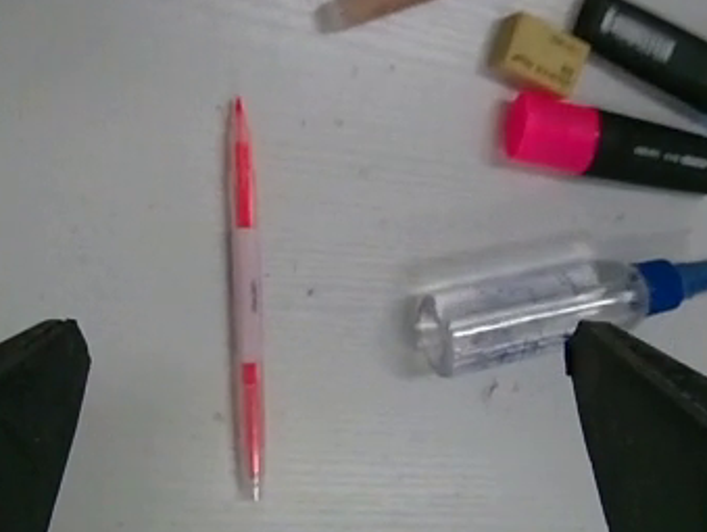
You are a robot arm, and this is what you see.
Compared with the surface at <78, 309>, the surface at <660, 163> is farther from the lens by 4.6 centimetres.
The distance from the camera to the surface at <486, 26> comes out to 31.0 centimetres.
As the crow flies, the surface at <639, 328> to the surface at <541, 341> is 6.9 centimetres.
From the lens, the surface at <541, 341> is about 30.7 centimetres away.
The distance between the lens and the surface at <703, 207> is 35.3 centimetres.
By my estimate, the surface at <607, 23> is 31.2 centimetres from the camera.
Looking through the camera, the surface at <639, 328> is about 35.1 centimetres away.
